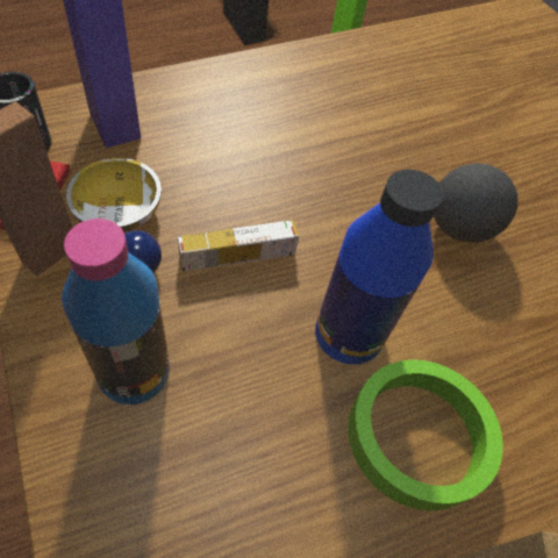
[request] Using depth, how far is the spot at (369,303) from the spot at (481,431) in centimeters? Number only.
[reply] 12.3
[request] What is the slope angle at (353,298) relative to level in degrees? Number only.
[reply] 90
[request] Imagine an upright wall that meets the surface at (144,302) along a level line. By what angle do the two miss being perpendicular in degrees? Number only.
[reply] 65
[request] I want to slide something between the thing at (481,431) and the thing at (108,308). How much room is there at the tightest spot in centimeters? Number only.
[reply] 13.4
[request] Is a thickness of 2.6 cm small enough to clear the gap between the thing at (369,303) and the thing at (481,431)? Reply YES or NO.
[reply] NO
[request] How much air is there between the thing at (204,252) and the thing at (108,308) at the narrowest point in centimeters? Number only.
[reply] 6.7
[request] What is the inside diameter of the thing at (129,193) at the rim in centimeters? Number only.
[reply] 7.4
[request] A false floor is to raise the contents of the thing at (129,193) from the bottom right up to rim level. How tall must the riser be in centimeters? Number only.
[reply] 2.3
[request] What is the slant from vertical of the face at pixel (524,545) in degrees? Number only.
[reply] 0
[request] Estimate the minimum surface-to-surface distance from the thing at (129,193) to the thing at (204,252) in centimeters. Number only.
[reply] 3.6
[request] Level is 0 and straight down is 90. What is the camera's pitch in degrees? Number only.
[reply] 56
